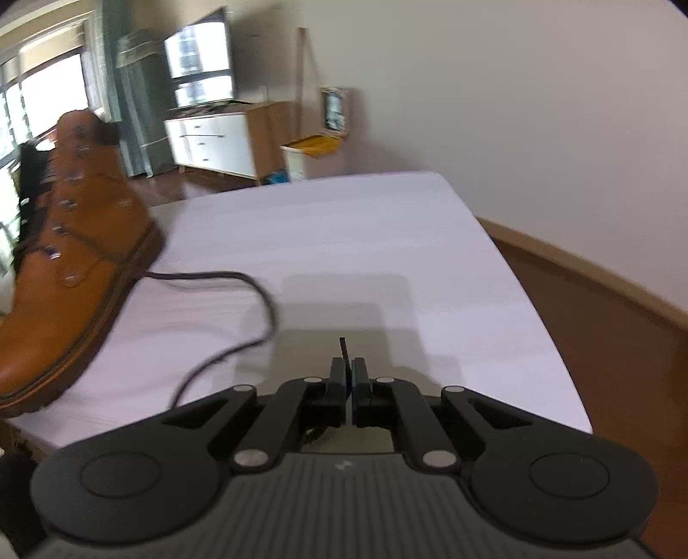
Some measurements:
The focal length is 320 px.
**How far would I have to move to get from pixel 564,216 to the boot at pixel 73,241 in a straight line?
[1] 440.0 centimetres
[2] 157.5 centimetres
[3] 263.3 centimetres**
[2]

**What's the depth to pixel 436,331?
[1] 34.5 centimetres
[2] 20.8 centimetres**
[2]

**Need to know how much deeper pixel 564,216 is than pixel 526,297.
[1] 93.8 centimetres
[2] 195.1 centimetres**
[1]

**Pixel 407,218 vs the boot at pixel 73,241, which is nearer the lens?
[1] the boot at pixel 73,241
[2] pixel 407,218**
[1]

